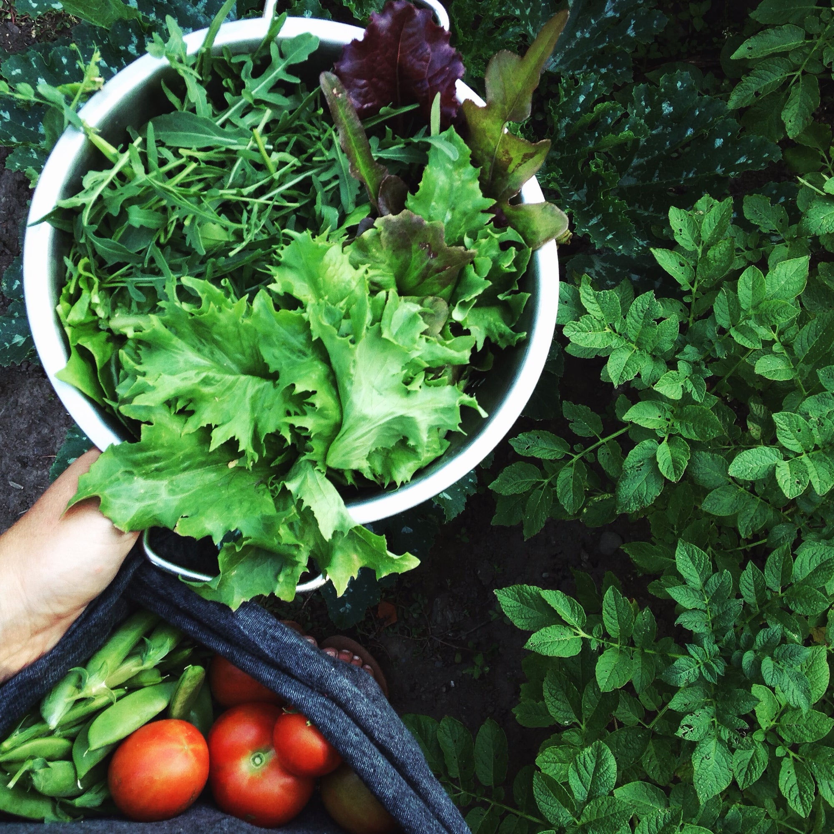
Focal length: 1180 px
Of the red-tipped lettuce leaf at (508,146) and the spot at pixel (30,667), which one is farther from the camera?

the spot at pixel (30,667)

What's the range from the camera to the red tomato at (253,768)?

approximately 27.8 inches

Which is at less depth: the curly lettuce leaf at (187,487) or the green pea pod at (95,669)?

the curly lettuce leaf

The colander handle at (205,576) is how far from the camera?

approximately 23.8 inches

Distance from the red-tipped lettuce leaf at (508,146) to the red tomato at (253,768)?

approximately 15.6 inches

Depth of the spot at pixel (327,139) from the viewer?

approximately 22.3 inches

